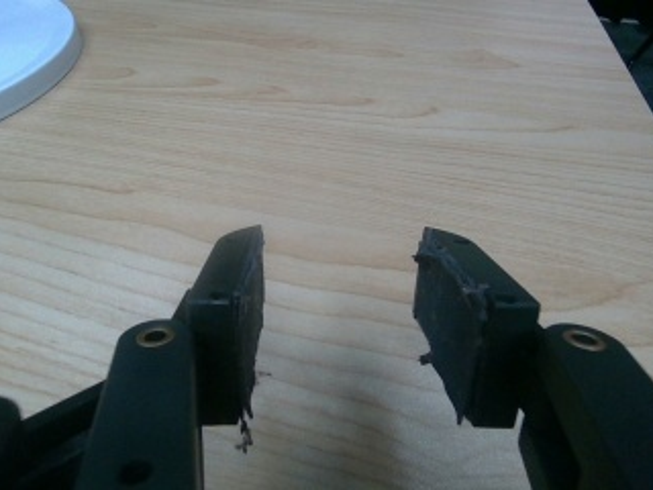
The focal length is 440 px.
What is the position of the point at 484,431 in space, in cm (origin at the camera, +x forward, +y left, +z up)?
(12.1, -4.2, -5.0)

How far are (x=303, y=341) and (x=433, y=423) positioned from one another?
0.043 metres

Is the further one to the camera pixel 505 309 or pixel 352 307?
pixel 352 307

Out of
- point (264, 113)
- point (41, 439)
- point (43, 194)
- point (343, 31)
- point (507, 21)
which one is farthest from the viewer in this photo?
point (507, 21)

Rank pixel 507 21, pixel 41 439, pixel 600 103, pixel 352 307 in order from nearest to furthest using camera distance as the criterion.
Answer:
1. pixel 41 439
2. pixel 352 307
3. pixel 600 103
4. pixel 507 21

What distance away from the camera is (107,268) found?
0.149 metres

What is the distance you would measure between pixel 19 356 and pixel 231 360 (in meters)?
0.092

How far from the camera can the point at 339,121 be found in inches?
8.60

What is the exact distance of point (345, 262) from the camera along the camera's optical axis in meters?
0.158

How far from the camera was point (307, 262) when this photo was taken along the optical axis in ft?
0.515

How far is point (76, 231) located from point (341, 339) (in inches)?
4.21

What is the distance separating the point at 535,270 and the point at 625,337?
33 mm

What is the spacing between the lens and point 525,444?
0.245 ft

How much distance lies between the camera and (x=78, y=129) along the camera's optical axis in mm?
203

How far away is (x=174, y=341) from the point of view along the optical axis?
68 millimetres

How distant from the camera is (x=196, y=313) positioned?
0.237 ft

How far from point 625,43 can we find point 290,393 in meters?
2.111

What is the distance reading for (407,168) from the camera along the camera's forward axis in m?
0.196

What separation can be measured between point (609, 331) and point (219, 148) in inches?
6.49

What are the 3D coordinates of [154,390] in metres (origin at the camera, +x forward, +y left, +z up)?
(0.057, 0.023, -0.020)

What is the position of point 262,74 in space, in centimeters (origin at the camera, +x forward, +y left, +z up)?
(24.6, 3.6, 9.6)

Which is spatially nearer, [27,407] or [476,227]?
[27,407]

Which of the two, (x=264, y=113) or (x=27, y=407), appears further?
(x=264, y=113)
